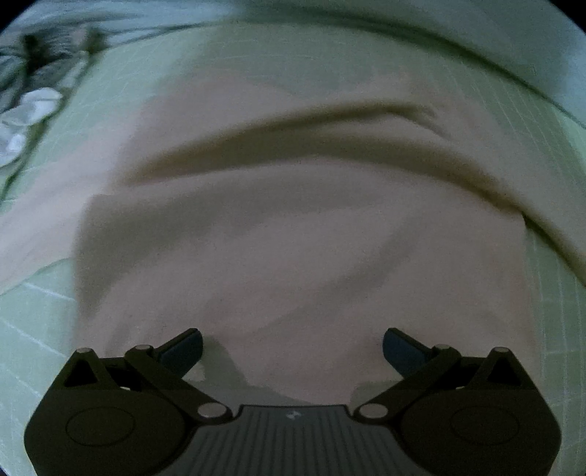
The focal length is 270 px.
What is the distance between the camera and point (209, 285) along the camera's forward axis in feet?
0.544

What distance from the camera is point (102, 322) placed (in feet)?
0.521

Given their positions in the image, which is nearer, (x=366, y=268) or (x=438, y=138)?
(x=366, y=268)

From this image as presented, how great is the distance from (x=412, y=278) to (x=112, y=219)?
23.1 cm

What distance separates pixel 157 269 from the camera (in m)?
0.171

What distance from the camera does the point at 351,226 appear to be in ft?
0.581

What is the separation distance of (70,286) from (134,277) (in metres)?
0.071

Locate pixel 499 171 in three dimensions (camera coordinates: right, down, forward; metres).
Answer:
(0.205, -0.087, 0.199)

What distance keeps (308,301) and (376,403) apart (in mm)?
102

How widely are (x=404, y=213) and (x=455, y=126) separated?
0.466 ft

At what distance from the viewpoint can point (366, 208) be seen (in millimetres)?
182

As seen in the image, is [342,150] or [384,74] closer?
[342,150]

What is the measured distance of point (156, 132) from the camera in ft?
0.714

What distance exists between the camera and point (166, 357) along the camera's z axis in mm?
97

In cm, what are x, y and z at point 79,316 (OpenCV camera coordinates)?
(-16.3, 4.3, 16.0)

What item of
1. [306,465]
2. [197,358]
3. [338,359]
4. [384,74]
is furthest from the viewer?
[384,74]

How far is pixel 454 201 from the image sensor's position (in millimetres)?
185

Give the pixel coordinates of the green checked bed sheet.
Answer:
(33, 315)
